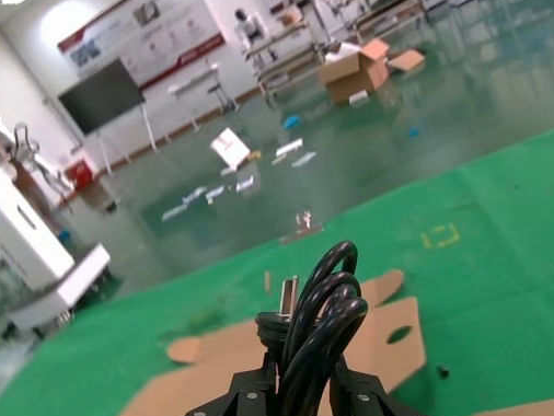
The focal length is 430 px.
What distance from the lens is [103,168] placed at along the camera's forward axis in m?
7.86

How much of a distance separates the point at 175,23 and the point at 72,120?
8.314 ft

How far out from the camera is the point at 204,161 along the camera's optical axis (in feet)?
17.73

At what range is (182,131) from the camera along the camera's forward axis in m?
7.66

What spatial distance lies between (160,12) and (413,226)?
7378mm

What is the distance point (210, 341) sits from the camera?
53.9cm

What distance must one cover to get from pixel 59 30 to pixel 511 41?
6787 millimetres

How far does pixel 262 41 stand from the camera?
6.79 metres

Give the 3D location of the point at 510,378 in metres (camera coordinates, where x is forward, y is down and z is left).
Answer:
(0.311, 0.125, -0.172)

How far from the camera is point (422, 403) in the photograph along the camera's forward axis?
32.9cm

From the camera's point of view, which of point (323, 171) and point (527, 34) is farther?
point (527, 34)

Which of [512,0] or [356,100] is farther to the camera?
[512,0]

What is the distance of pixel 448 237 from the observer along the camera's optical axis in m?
0.49

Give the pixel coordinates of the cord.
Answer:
(319,310)

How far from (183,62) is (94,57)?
4.947 feet

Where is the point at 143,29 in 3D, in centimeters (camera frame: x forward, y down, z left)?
(698.5, -292.5, 217.4)

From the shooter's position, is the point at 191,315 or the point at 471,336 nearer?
the point at 471,336

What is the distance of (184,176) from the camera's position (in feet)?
17.05
